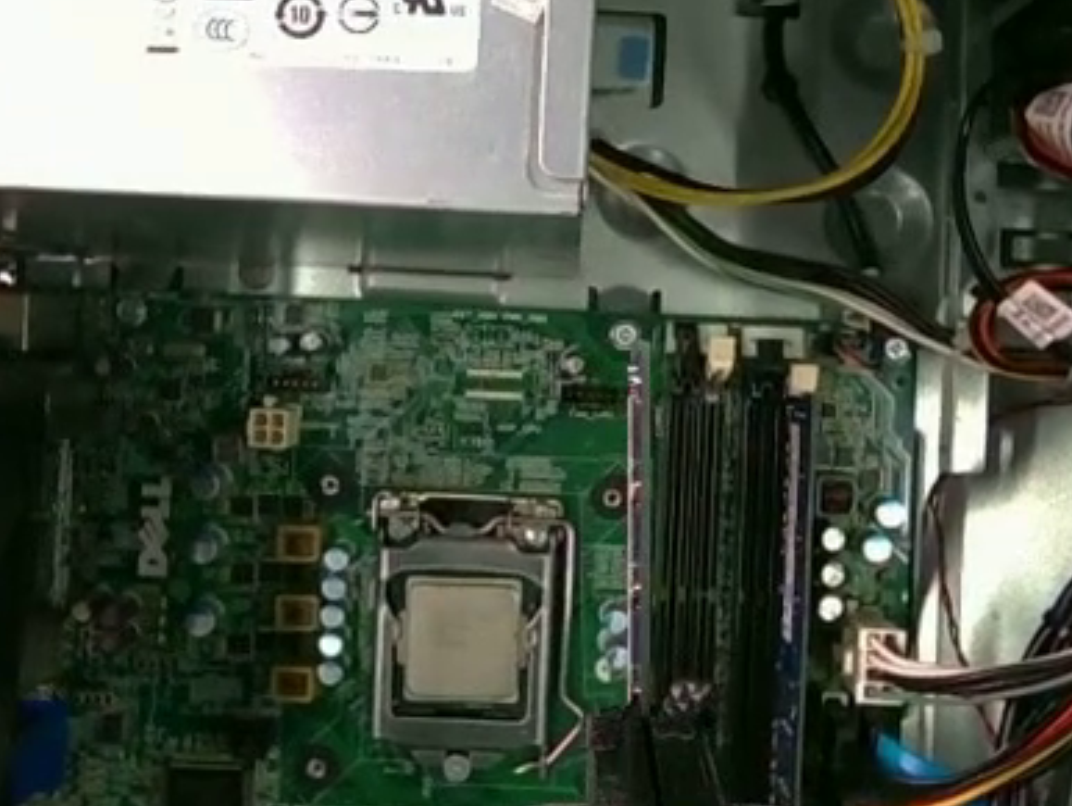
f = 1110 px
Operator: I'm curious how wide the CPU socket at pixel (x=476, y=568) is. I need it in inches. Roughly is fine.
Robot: Best guess: 2 in.
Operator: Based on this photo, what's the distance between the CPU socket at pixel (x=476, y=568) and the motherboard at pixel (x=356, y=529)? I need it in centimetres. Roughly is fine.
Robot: Roughly 3 cm.
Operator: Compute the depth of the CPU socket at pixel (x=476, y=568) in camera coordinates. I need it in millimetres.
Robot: 288 mm or so.
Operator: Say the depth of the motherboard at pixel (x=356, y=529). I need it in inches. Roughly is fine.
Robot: Approximately 12 in.
